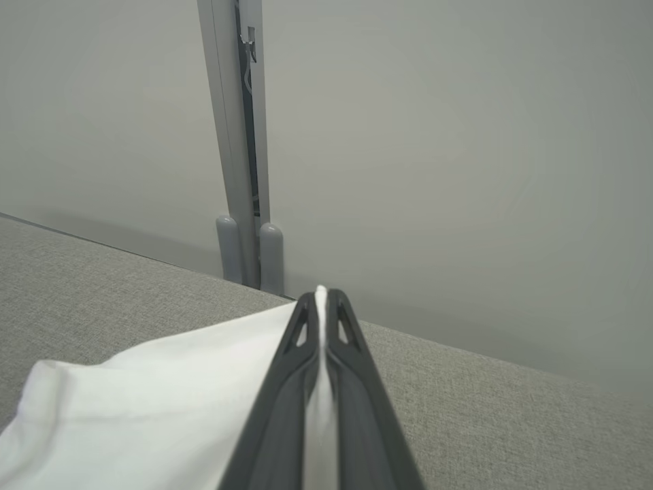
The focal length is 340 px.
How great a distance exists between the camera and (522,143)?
1.066 ft

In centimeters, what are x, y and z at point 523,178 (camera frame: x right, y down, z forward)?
(19.5, -6.5, 34.1)

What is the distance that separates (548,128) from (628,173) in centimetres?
8.4

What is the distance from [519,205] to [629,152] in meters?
0.096

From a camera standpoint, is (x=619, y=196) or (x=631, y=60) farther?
(x=619, y=196)

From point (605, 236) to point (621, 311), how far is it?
10.6cm

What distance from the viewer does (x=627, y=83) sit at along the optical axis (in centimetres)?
27.6

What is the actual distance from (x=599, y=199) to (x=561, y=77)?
0.121 meters

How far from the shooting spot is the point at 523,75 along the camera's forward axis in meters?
0.299

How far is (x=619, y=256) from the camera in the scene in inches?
13.71

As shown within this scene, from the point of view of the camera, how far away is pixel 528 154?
32.9cm

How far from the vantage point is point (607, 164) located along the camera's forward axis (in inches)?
12.17

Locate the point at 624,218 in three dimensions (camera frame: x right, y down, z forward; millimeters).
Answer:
(288, -26, 327)

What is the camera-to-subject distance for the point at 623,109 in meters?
0.286

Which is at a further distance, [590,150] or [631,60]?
[590,150]

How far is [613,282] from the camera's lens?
0.364m

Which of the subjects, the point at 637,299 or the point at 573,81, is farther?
the point at 637,299
